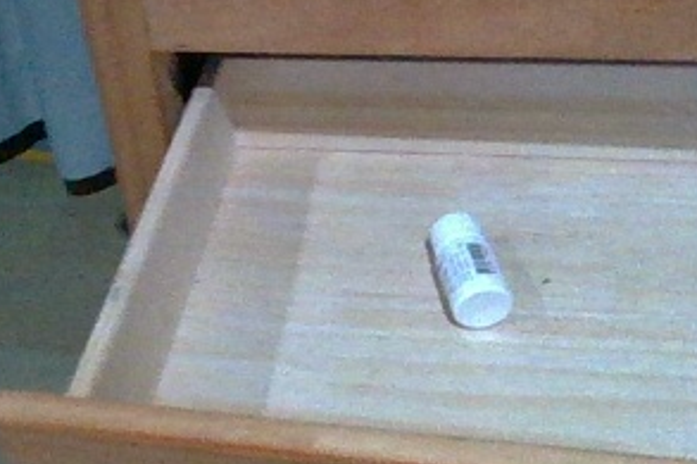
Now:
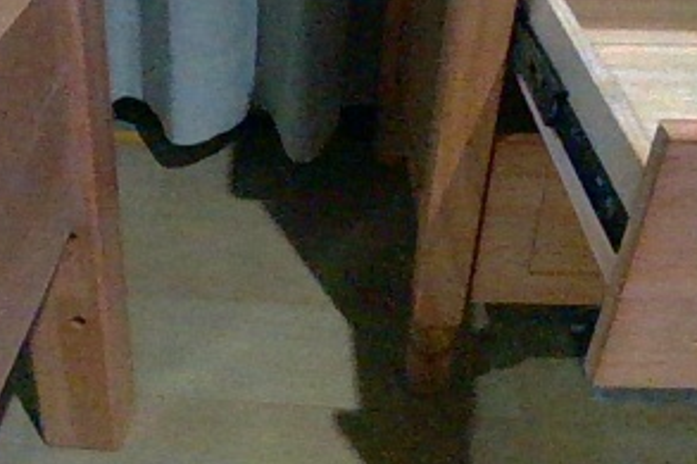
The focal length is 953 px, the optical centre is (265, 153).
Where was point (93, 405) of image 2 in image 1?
out of view
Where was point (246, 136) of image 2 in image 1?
hidden
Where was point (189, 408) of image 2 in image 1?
out of view
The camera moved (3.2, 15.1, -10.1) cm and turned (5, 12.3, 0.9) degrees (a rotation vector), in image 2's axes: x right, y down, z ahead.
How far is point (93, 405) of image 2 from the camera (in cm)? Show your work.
In image 1: out of view, so can't triangulate
Depth by eye: about 68.7 cm
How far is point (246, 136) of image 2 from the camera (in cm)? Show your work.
In image 1: hidden, so can't triangulate
Depth by eye: about 115.1 cm
